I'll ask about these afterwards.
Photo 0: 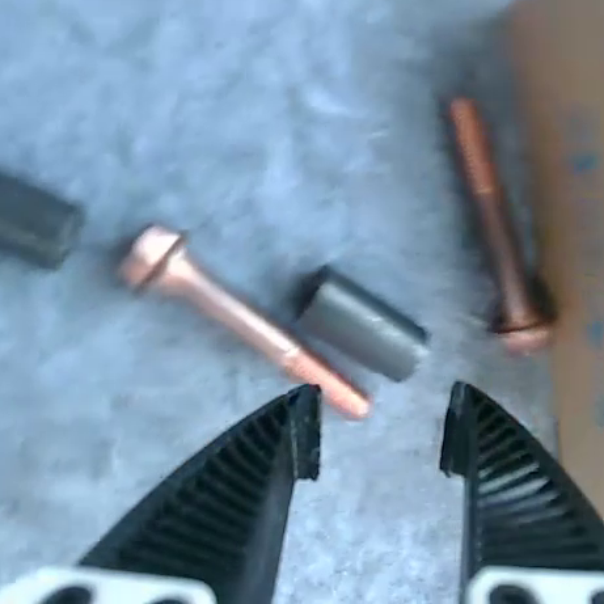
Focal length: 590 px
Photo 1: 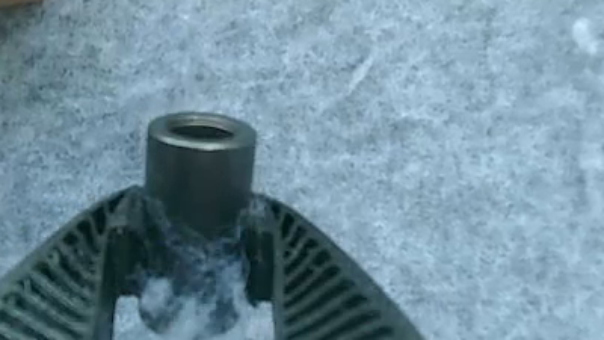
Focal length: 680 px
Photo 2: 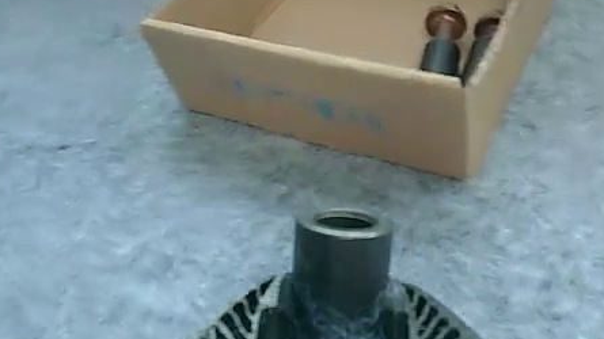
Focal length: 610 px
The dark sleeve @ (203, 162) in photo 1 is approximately 0.7 inches in width.
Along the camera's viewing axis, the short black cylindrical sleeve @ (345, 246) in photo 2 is 4.2 inches out.
